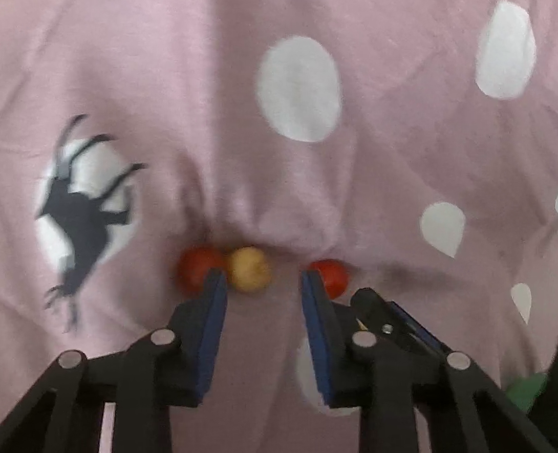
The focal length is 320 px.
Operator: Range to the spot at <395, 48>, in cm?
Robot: around 17.4 centimetres
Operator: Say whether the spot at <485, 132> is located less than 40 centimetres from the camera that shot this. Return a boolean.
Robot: true
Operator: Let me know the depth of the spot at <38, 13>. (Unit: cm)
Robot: around 11.9 centimetres
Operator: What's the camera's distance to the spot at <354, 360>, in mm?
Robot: around 75 millimetres
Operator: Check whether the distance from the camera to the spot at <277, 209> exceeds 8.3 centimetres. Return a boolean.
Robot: true
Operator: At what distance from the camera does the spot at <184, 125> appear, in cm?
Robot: around 15.2 centimetres
